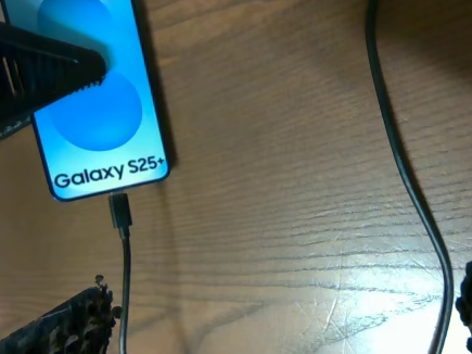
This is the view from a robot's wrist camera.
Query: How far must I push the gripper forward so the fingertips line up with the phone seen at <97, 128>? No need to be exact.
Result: Approximately 6 in
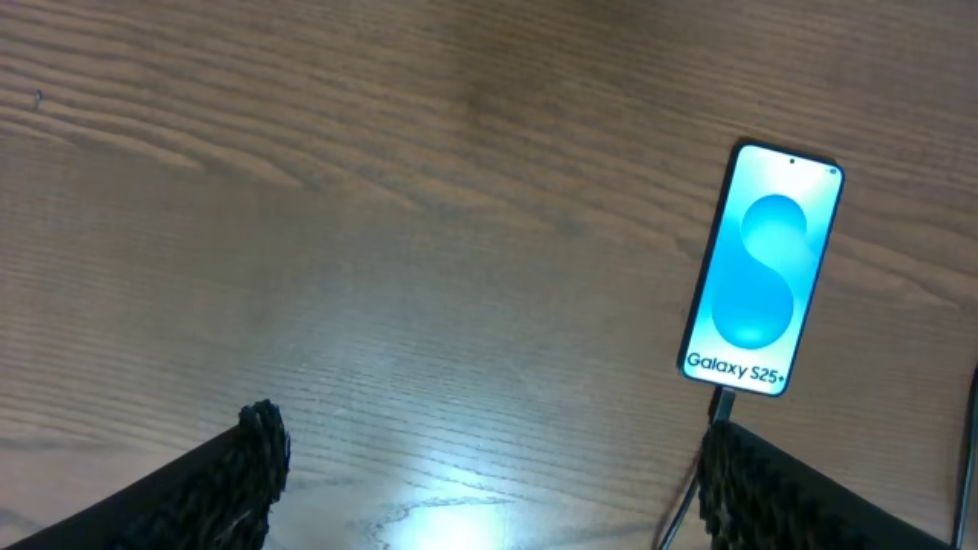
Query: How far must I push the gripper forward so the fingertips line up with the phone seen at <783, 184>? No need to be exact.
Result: Approximately 9 in
